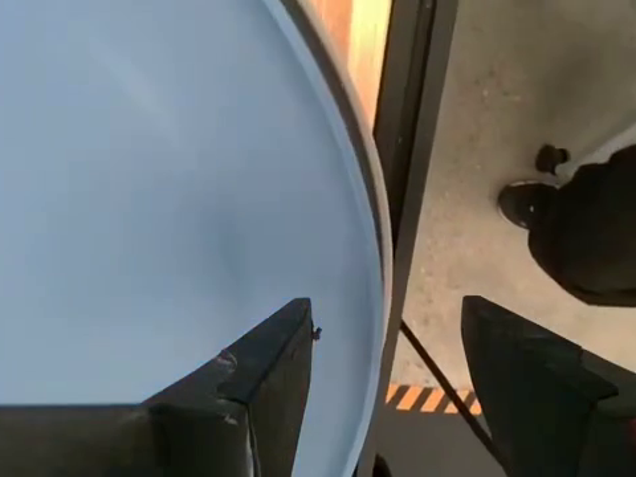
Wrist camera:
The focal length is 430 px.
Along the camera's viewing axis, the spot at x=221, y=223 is 12.8 centimetres out.
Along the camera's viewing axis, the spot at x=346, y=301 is 12.3 centimetres out.
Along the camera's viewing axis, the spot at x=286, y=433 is 7.9 centimetres out.
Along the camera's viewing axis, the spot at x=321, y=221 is 11.9 centimetres out.
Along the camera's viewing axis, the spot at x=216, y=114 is 11.6 centimetres out.
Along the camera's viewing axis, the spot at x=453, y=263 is 96.7 centimetres out.
